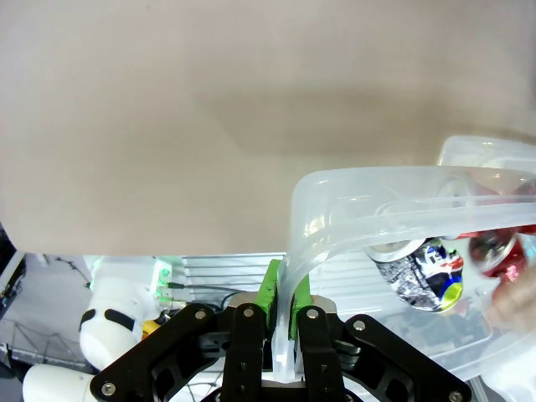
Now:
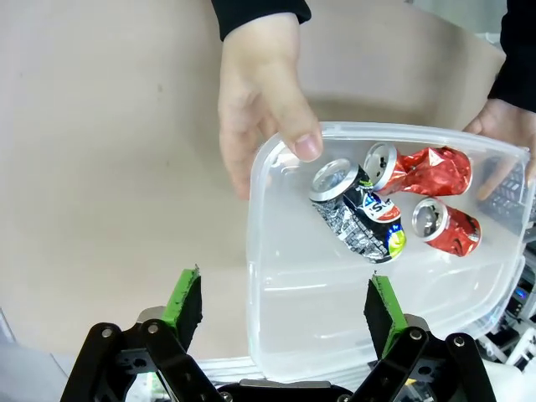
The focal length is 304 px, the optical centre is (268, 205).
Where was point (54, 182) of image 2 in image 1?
[31, 51]
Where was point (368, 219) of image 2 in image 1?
moved
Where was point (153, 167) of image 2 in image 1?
[131, 11]
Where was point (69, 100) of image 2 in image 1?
out of view
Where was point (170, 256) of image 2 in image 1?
[155, 117]
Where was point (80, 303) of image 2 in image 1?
[64, 187]
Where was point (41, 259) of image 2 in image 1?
[23, 140]
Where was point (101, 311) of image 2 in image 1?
[86, 194]
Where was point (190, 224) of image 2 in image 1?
[176, 74]
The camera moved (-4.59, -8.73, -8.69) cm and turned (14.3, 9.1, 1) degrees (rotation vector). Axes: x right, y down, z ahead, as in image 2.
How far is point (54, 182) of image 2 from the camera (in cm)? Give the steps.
In image 1: (31, 51)
Lens distortion: too large to triangulate
Depth ≈ 32.1 cm
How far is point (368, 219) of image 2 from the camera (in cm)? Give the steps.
In image 1: it moved, so can't triangulate
Depth ≈ 27.5 cm
